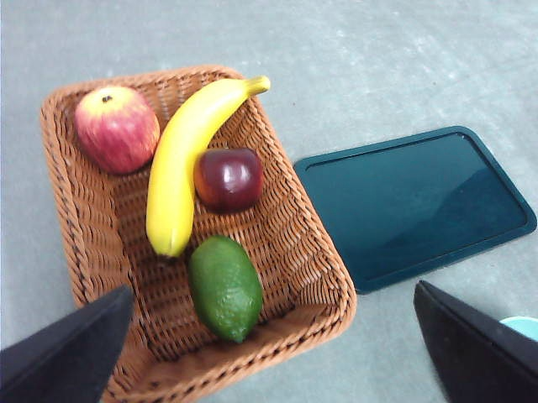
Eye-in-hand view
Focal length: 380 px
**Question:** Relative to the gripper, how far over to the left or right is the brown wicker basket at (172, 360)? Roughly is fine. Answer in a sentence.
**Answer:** To be in line with the brown wicker basket, the fingertips should slide 80 mm left.

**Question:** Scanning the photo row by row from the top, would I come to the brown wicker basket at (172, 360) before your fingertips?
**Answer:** No.

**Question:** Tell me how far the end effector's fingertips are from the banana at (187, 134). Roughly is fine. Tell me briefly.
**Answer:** The banana sits 257 mm from the gripper's fingertips.

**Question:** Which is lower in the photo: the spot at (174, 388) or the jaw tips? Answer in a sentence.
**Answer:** The spot at (174, 388) is lower in the photo.

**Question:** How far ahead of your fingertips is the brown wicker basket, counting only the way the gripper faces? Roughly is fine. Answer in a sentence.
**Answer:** Ignoring sideways offset, the brown wicker basket is ahead of the fingertips along the tool axis by 129 mm.

